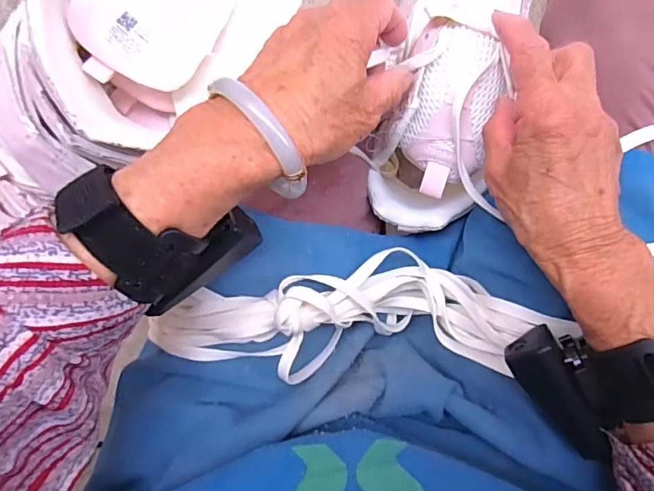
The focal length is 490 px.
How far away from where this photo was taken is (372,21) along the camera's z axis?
0.241 metres

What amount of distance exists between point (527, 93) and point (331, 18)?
4.24 inches

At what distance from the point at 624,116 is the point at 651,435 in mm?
173

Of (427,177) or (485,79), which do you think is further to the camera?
(427,177)

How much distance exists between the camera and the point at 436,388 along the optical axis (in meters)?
0.318

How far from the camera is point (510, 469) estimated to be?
307 millimetres

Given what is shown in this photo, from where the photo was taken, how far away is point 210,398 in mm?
324

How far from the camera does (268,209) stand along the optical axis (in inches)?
12.34

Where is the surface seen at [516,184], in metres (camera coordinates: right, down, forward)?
(0.101, -0.033, 0.250)

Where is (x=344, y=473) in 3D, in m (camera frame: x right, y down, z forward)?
(0.011, 0.110, 0.256)

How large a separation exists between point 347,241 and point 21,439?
0.622 feet

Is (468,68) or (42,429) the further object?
(468,68)

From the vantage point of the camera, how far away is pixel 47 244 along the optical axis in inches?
8.06

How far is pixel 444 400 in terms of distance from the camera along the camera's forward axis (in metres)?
0.313

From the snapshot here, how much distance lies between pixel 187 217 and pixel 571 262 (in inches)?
7.27

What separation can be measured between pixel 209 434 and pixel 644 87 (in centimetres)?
33.0

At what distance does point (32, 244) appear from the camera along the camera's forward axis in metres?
0.207

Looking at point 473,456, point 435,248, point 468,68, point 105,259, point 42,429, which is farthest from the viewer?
point 435,248

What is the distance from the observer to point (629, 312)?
0.225 metres

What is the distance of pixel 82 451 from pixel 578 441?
252mm

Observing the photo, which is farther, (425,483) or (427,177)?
(427,177)

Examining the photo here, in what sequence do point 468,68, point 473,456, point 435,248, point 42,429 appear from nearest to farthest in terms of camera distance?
point 42,429, point 468,68, point 473,456, point 435,248

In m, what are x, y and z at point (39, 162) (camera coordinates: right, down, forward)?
(-0.173, -0.053, 0.323)
